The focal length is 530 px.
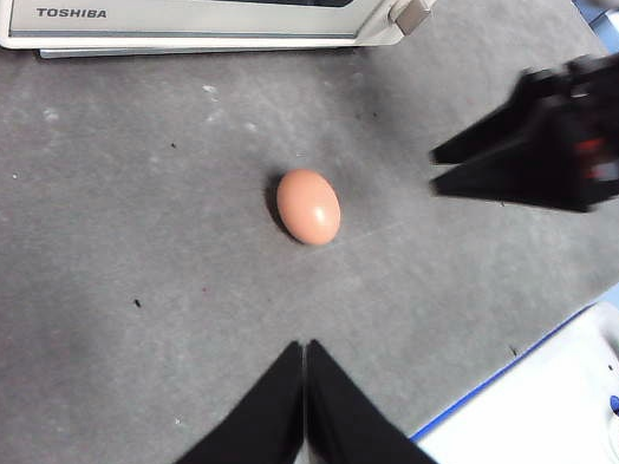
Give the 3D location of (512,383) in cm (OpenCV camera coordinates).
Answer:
(16.7, 12.4, 44.6)

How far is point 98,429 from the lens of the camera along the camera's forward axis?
11.00 inches

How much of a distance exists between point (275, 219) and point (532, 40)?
583 mm

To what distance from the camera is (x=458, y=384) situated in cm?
41.8

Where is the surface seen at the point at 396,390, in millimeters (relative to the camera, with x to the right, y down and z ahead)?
(62, 113, 385)

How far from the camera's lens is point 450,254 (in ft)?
1.586

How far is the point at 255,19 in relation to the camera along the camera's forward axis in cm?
40.6

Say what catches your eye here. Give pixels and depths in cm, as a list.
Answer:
- egg [308,206]: 37.8 cm
- oven [215,21]: 38.6 cm

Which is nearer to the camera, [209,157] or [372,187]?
[209,157]

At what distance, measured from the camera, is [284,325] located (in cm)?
36.2

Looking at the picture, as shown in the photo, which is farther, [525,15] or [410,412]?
[525,15]

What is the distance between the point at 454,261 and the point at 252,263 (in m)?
0.202

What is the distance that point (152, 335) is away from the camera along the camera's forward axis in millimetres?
315

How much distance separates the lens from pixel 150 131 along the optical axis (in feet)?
1.236

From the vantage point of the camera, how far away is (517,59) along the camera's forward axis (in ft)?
2.397

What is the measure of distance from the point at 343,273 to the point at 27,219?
0.216 meters

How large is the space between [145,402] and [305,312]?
12.3 centimetres

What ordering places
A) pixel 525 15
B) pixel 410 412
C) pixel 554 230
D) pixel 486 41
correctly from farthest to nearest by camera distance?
pixel 525 15 > pixel 486 41 > pixel 554 230 > pixel 410 412
